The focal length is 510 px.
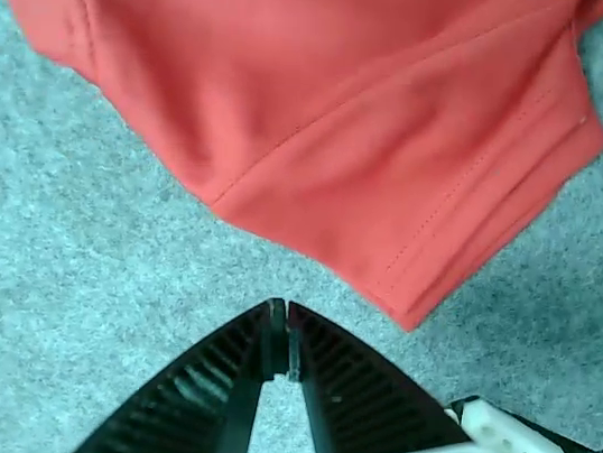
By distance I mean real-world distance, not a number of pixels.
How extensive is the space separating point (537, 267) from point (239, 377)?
16.2 cm

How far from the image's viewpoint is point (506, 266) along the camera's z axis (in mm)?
220

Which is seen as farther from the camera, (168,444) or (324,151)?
(324,151)

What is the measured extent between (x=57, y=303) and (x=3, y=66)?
0.363 ft

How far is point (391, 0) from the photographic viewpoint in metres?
0.195

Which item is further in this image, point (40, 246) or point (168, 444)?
point (40, 246)

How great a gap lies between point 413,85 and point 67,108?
0.146 m

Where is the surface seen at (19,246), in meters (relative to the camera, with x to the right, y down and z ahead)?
(-0.134, 0.009, 0.244)

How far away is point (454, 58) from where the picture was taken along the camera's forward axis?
0.647ft

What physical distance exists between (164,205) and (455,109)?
0.131 meters

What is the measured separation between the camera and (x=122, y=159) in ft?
0.741

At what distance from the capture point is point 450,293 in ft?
0.743

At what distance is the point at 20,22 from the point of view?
21.2 cm

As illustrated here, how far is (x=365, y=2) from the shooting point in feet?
0.642

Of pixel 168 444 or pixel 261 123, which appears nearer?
pixel 168 444

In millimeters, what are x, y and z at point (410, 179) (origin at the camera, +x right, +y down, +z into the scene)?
(46, -20, 215)

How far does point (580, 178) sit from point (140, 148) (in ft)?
0.609

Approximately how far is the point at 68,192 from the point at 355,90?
0.444 ft

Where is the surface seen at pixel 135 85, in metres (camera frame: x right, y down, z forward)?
(-0.067, -0.057, 0.207)

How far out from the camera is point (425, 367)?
23.6cm

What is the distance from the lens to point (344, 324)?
0.779 feet
